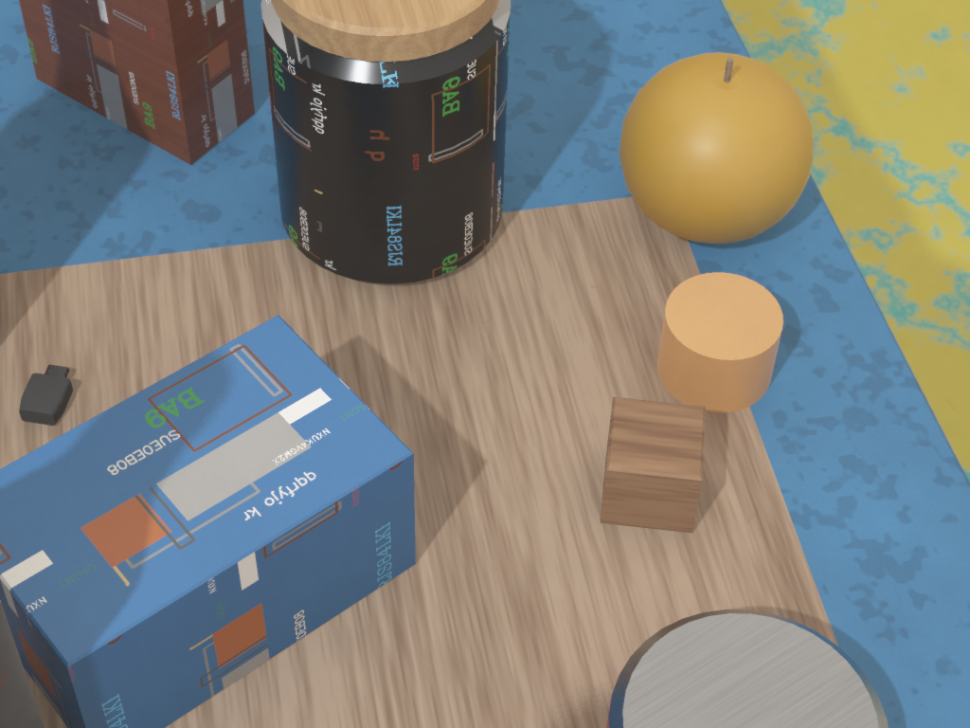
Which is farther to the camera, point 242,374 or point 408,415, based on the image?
point 408,415

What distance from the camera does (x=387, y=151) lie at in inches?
24.86

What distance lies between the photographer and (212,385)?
0.57 m

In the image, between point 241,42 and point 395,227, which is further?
point 241,42

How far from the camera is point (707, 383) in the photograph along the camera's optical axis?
64.2 centimetres

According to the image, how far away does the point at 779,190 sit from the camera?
2.199 feet

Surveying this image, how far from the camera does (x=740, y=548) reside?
24.20 inches

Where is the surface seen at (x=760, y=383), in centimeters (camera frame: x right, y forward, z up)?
(10.1, 64.9, -0.7)

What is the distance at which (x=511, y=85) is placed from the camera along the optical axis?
77.0 centimetres

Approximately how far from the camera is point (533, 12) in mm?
803

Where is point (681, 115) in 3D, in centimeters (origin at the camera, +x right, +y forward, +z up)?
(7.4, 66.4, 9.3)

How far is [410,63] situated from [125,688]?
0.753 feet

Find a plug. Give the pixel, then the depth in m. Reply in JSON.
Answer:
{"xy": [46, 396], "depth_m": 0.642}

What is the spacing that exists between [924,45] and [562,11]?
1.13 m

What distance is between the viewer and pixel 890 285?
1.62m

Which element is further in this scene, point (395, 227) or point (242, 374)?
point (395, 227)

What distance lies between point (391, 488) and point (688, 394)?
139mm

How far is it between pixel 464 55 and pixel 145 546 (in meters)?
0.20
